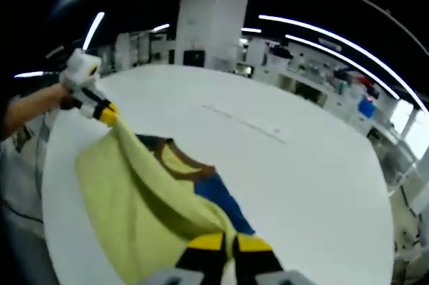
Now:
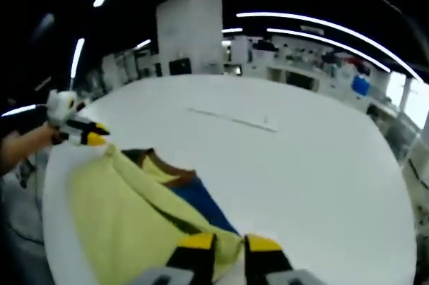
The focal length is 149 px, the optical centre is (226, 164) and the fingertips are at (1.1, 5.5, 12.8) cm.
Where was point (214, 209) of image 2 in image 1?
[232, 205]
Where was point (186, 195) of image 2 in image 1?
[204, 190]
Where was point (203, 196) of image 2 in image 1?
[221, 193]
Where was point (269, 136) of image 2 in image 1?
[277, 144]
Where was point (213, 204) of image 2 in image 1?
[231, 201]
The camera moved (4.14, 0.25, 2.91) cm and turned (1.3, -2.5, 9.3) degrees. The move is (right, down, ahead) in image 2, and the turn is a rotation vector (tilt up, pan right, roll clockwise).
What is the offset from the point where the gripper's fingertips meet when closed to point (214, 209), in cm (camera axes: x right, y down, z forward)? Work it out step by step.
Same point in image 1: (232, 205)
Lens distortion: small
Without the rotation = (232, 205) rotated by (-1.3, 2.5, -9.3) degrees = (245, 207)
Shift in x = 245 - 214 = 31 px
Pixels from centre = 245 - 226 = 19 px
Depth = (focal length * move right - pixels from centre * move ahead) / shift = (149 * 4.14 - 19 * 2.91) / 31 = (616.86 - 55.29) / 31 = 561.57 / 31 = 18.1 cm
Right of the camera = (x - centre x) * depth / focal length = (214 - 226) * 18.1 / 149 = -1.5 cm
Down from the camera = (y - centre y) * depth / focal length = (209 - 164) * 18.1 / 149 = 5.5 cm
From the fingertips = (right, down, depth) - fingertips = (-1.5, 5.5, 18.1) - (1.1, 5.5, 12.8) = (-2.6, 0.0, 5.3) cm
Between the fingers? no
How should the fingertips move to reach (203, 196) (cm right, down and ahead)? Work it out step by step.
Same point in image 1: (221, 193)
Lens distortion: small
Without the rotation = (221, 193) rotated by (-1.3, 2.5, -9.3) degrees = (233, 196)
Shift in x = 233 - 203 = 30 px
Pixels from centre = 233 - 226 = 7 px
Depth = (focal length * move right - pixels from centre * move ahead) / shift = (149 * 4.14 - 7 * 2.91) / 30 = (616.86 - 20.37) / 30 = 596.49 / 30 = 19.9 cm
Right of the camera = (x - centre x) * depth / focal length = (203 - 226) * 19.9 / 149 = -3.1 cm
Down from the camera = (y - centre y) * depth / focal length = (196 - 164) * 19.9 / 149 = 4.3 cm
From the fingertips = (right, down, depth) - fingertips = (-3.1, 4.3, 19.9) - (1.1, 5.5, 12.8) = (-4.2, -1.2, 7.1) cm
Between the fingers? no
